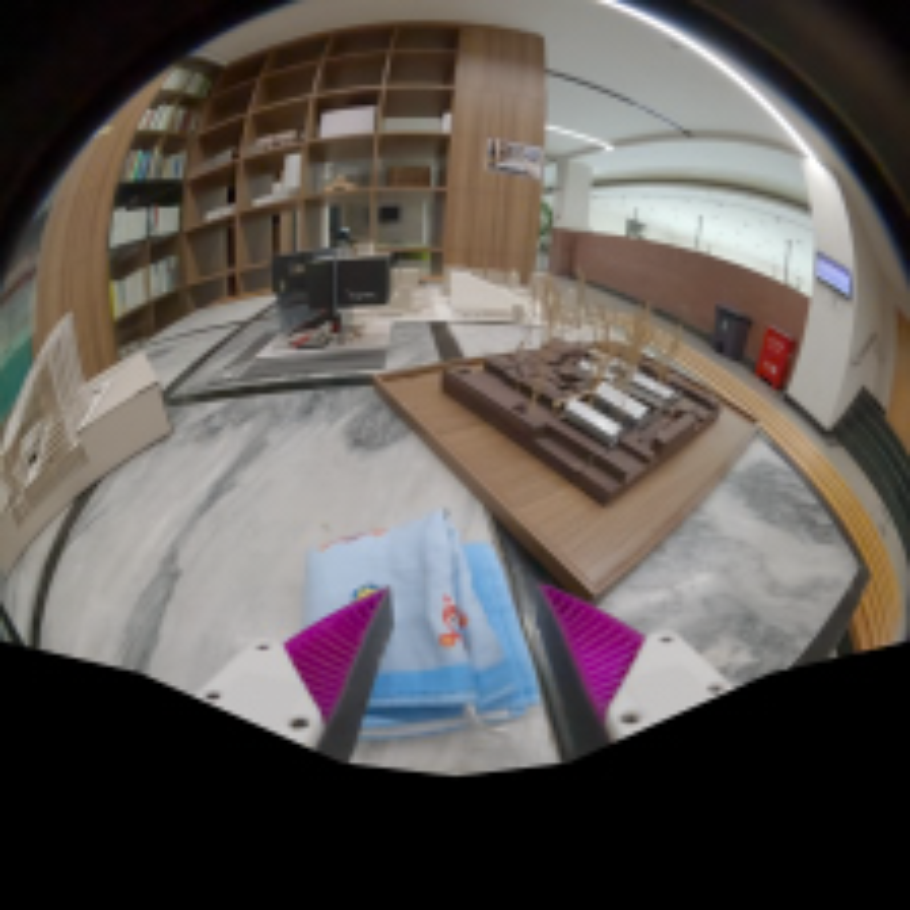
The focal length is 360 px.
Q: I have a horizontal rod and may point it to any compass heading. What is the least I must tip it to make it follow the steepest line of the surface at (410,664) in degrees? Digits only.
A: 10
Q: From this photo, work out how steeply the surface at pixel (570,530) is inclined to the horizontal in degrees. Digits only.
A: 1
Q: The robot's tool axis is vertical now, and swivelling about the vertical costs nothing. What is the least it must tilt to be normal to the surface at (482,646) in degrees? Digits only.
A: 14
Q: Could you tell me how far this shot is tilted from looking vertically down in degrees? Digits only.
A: 54
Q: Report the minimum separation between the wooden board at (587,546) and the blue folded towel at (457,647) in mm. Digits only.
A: 40
